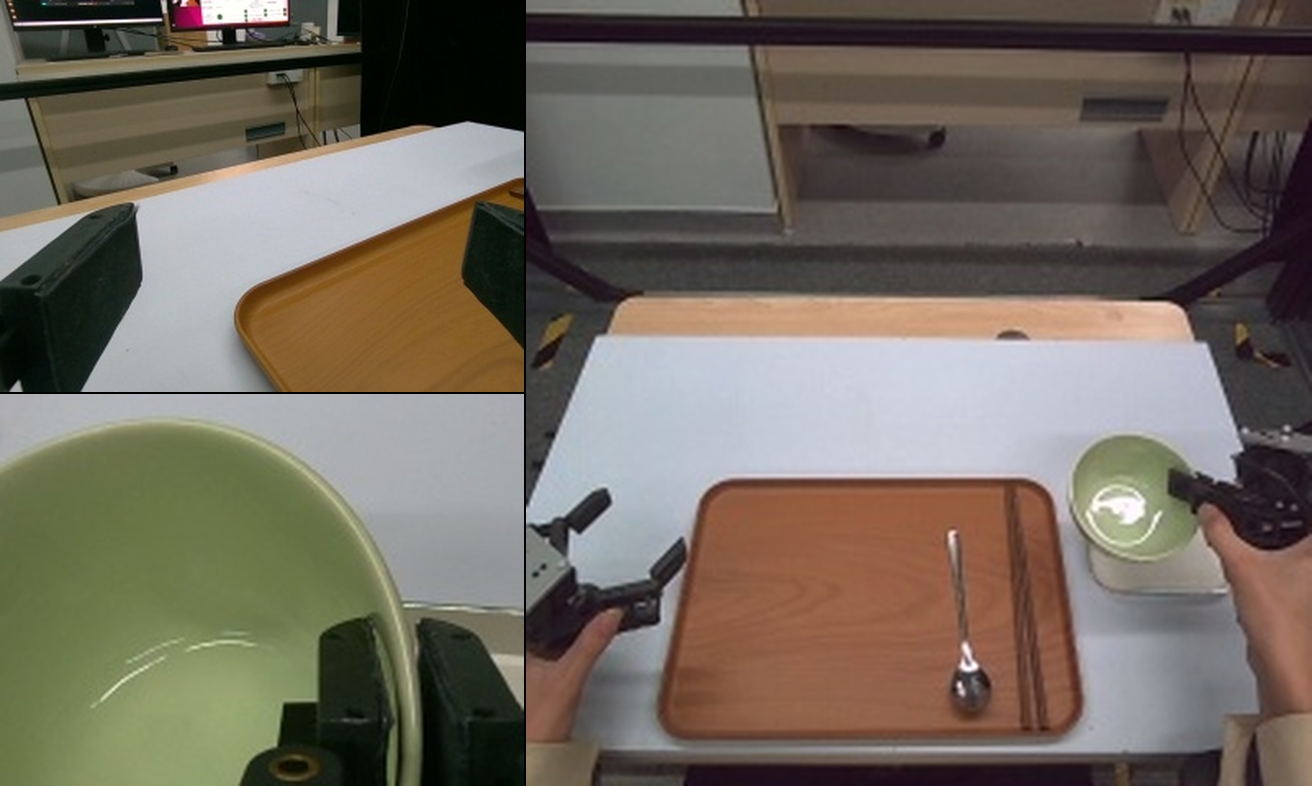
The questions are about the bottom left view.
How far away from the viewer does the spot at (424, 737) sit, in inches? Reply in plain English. In camera coordinates, the spot at (424, 737) has a depth of 3.4in.
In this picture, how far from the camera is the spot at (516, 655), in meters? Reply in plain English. The estimated depth of the spot at (516, 655) from the camera is 0.199m.
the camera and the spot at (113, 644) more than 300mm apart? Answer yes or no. No
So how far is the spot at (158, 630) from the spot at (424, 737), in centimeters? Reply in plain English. The straight-line distance between the spot at (158, 630) and the spot at (424, 737) is 11.0cm.
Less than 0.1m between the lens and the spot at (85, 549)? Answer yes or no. No
